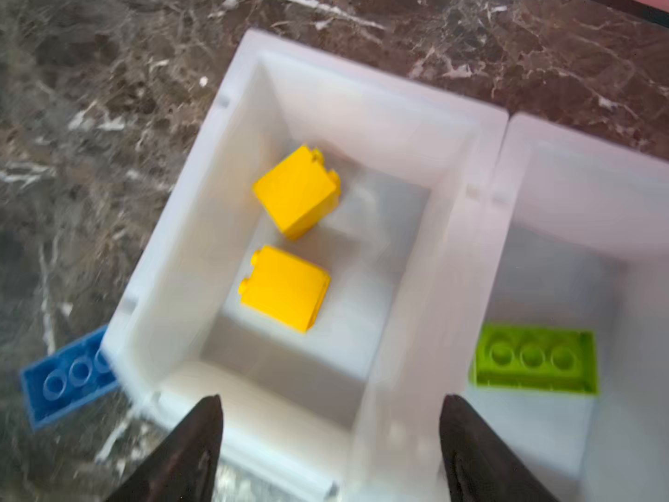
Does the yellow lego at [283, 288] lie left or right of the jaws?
left
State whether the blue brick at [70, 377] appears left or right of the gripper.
left
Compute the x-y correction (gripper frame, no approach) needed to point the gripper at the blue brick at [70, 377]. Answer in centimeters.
14.5 centimeters to the left, 6.1 centimeters down
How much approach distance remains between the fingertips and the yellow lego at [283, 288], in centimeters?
about 7.3 centimeters
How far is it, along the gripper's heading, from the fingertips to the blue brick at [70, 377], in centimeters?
about 6.4 centimeters
